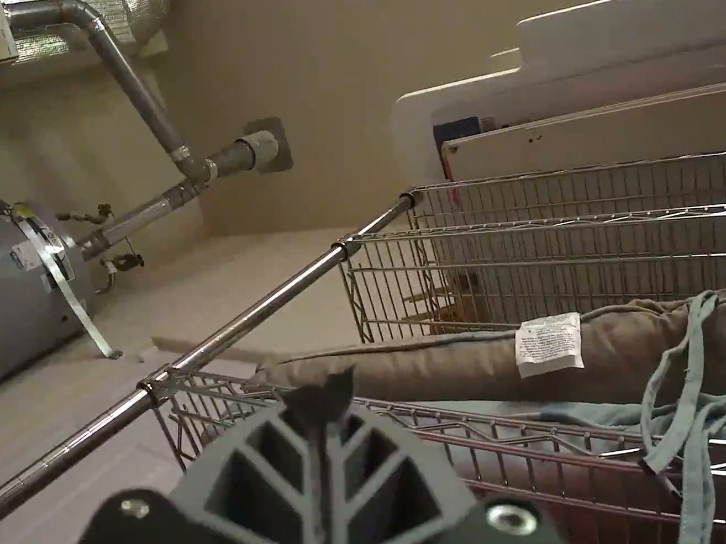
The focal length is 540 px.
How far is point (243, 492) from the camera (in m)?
0.093
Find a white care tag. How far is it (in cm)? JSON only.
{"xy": [550, 341], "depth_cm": 42.5}
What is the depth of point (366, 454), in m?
0.099
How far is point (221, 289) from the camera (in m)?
2.430
